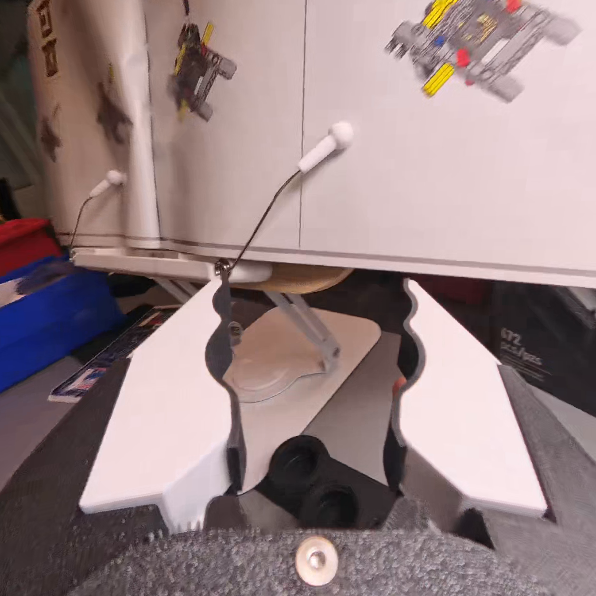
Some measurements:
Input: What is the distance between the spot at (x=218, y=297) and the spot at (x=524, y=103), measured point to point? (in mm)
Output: 125 millimetres
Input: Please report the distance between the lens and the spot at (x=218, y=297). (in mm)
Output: 118 millimetres
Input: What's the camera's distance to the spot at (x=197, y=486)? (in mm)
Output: 66 millimetres
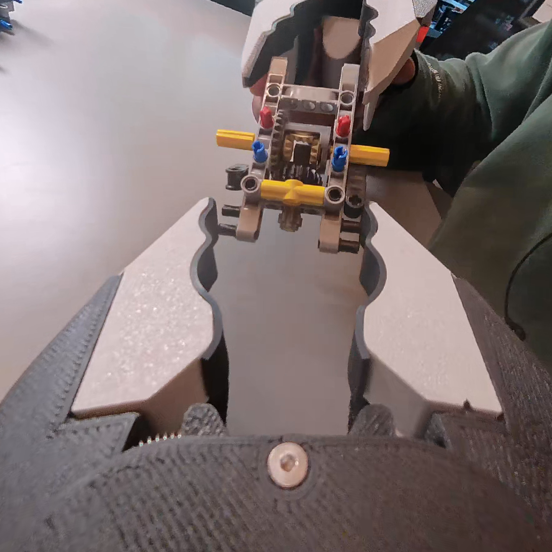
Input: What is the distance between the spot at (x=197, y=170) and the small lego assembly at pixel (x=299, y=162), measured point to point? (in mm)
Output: 143 millimetres
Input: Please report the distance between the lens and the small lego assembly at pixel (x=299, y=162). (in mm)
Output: 136 millimetres
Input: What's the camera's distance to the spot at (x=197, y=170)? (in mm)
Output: 256 millimetres
